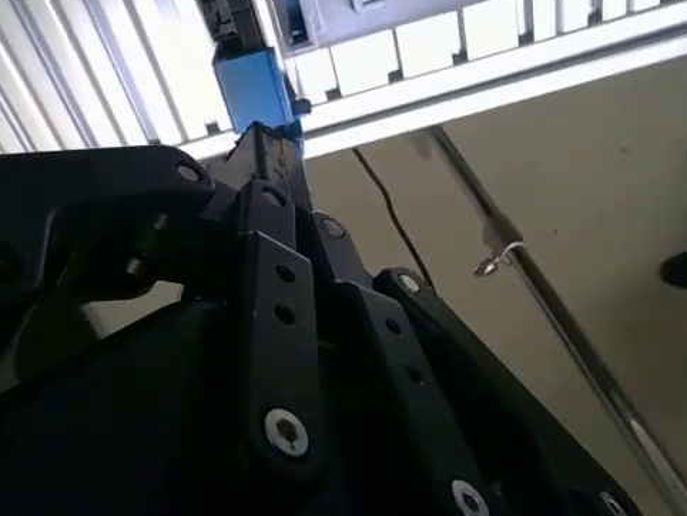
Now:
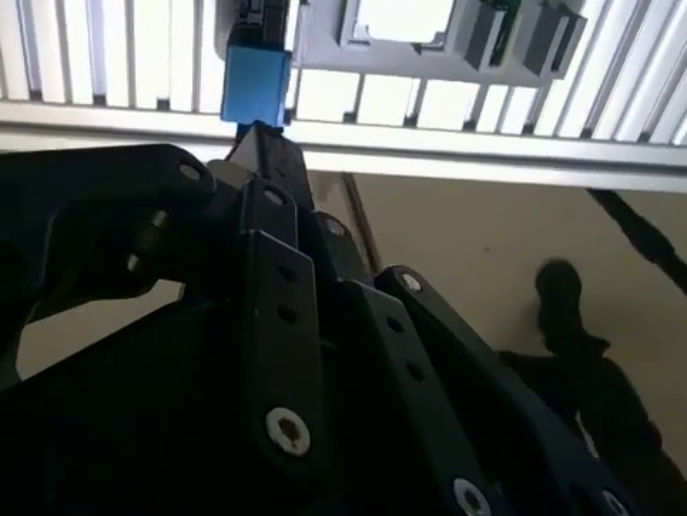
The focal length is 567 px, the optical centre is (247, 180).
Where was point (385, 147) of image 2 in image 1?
[442, 93]
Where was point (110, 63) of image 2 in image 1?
[151, 107]
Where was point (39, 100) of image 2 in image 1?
hidden
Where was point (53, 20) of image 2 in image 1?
[88, 88]
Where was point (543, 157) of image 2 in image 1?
[624, 40]
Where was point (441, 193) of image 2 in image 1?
[550, 107]
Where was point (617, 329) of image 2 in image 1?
out of view
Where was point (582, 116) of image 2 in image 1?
out of view
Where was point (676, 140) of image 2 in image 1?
out of view
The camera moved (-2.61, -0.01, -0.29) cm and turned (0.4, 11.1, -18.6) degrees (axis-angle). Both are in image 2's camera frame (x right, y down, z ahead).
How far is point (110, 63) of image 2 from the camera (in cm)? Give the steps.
In image 1: (151, 107)
Lens distortion: small
With the camera's turn undone = (151, 107) rotated by (-0.4, -11.1, 18.6) degrees = (65, 61)
Shift in x = 65 - 110 = -45 px
Pixels from centre = 65 - 247 = -182 px
Depth = (focal length · move right - pixels from centre · move ahead) / shift = (567 · (-2.61) - (-182) · (-0.29)) / (-45) = (-1479.87 - 52.78) / (-45) = -1532.65 / (-45) = 34.1 cm
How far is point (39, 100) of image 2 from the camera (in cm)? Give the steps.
In image 1: hidden, so can't triangulate
Depth ≈ 36.1 cm
